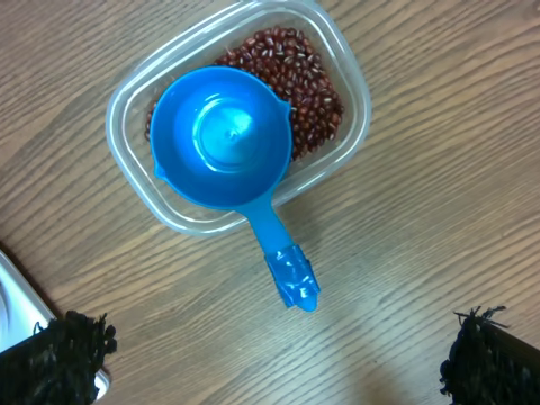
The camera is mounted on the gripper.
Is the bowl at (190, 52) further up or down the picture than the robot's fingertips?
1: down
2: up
2: up
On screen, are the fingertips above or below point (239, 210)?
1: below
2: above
1: below
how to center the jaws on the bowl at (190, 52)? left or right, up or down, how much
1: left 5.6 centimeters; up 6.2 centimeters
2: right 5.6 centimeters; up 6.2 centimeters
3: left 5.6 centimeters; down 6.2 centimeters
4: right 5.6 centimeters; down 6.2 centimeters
1: left 5.6 centimeters; up 6.2 centimeters
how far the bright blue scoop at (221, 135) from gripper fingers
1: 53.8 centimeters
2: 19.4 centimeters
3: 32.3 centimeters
2: 19.4 centimeters
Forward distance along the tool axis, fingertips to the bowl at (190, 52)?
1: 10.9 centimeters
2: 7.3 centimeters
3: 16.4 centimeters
3: 16.4 centimeters
